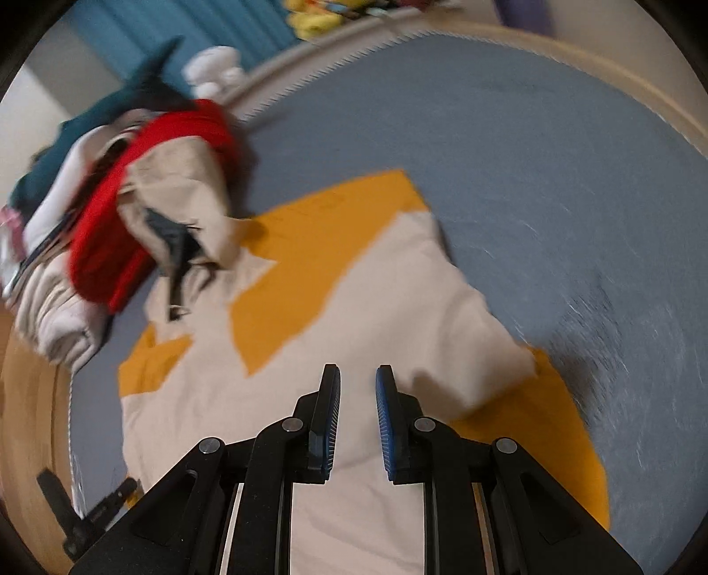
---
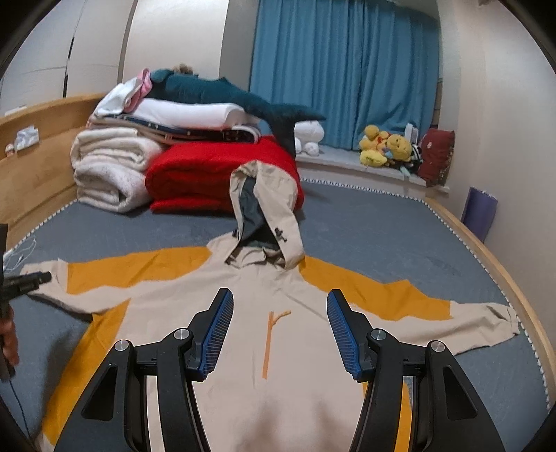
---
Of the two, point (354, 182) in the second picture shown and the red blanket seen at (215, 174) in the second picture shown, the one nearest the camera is the red blanket seen at (215, 174) in the second picture shown.
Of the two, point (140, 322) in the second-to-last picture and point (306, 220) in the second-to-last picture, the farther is point (140, 322) in the second-to-last picture.
